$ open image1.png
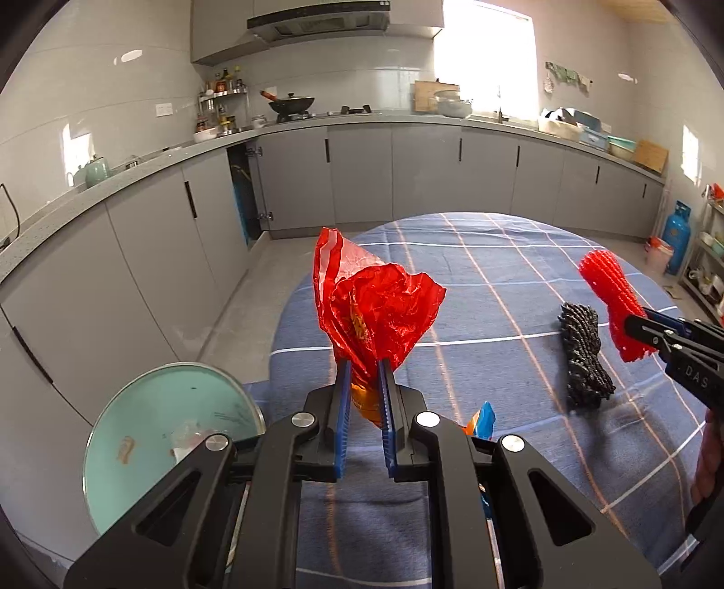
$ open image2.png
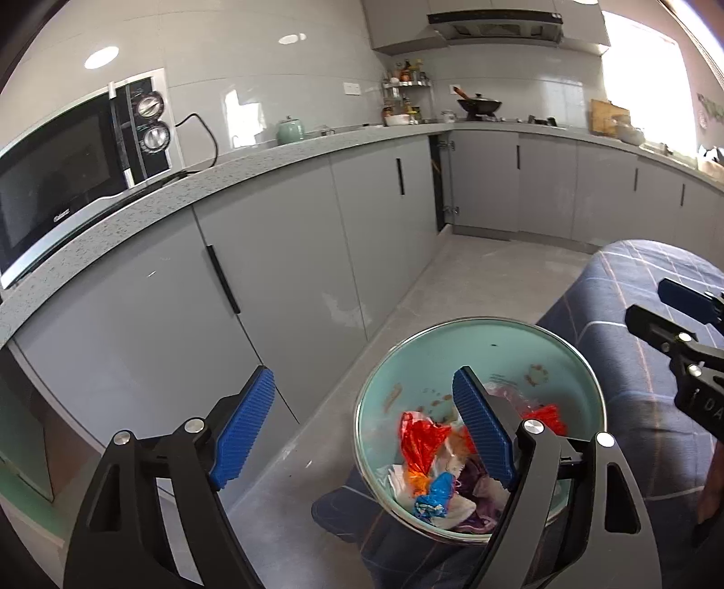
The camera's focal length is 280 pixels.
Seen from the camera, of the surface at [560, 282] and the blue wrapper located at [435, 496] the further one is the surface at [560, 282].
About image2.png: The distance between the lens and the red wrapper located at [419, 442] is 27.4 centimetres.
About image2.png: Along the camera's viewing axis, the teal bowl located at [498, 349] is 28.5 centimetres out.
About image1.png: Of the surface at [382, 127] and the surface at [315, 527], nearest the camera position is the surface at [315, 527].
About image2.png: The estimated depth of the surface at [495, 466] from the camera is 6.5 centimetres.
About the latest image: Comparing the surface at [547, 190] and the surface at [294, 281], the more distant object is the surface at [547, 190].
